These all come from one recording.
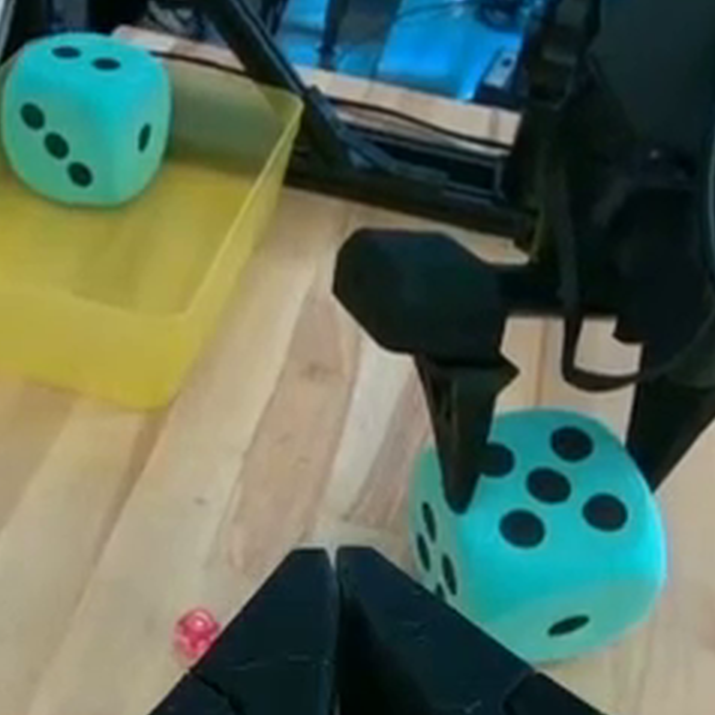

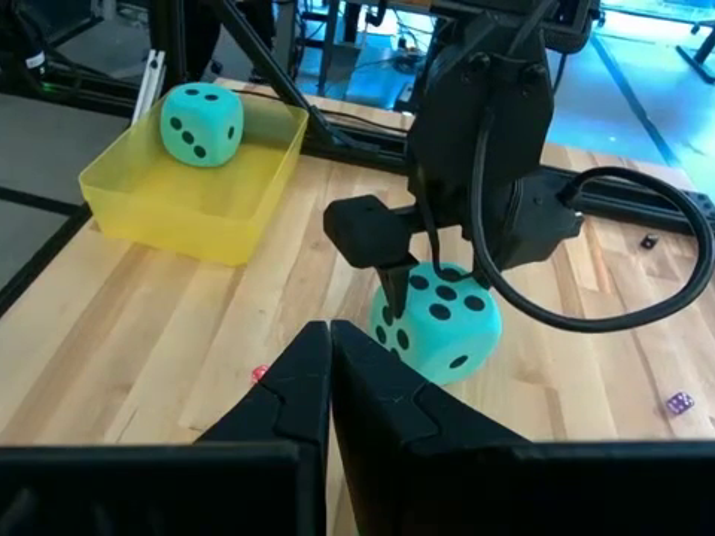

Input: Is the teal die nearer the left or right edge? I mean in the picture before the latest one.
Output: Left
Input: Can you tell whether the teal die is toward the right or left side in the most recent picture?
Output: Left
